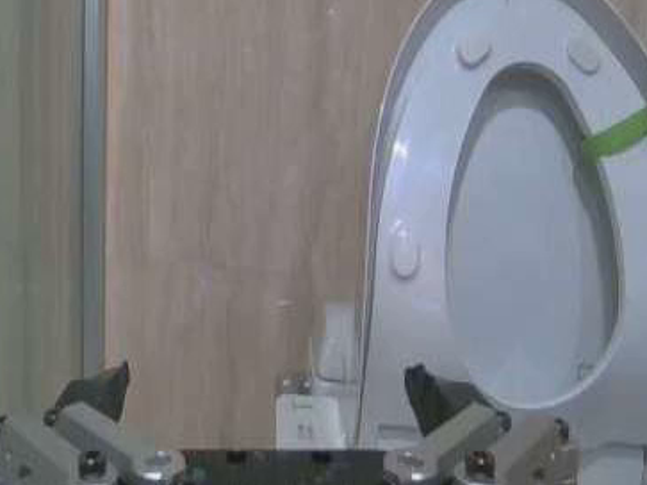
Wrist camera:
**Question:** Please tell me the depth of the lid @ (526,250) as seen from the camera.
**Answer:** about 76.2 centimetres

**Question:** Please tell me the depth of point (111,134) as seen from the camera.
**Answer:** about 95.9 centimetres

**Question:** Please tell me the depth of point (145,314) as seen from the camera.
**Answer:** about 100.0 centimetres

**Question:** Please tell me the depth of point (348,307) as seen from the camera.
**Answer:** about 94.7 centimetres

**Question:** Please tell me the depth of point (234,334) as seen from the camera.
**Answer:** about 102.2 centimetres

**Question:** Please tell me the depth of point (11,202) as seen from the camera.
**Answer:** about 70.0 centimetres

